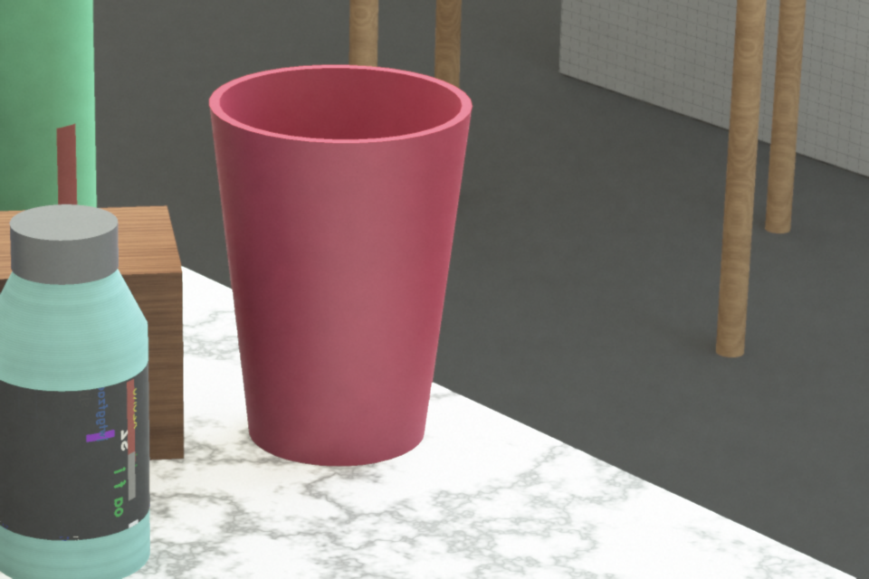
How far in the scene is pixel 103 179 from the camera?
11.242ft

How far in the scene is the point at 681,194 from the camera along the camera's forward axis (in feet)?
11.236

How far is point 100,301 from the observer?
2.720ft

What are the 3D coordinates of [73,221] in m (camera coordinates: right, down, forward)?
(-0.101, -0.019, 0.835)

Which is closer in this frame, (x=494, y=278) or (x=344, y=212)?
(x=344, y=212)

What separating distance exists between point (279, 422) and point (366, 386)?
1.23 inches

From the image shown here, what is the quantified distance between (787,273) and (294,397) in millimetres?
2302

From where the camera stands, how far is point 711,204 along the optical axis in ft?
11.136

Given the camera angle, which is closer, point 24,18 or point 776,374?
point 24,18

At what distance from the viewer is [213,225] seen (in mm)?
3288

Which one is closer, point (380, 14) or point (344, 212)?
point (344, 212)

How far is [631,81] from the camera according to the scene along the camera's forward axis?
3.757m

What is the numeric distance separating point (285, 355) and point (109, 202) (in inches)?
96.79

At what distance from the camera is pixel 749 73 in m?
2.856

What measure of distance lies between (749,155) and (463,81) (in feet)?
3.220

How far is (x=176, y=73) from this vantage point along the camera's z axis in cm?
382.6

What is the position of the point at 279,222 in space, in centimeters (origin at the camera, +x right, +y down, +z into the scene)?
(-4.7, -2.0, 89.8)
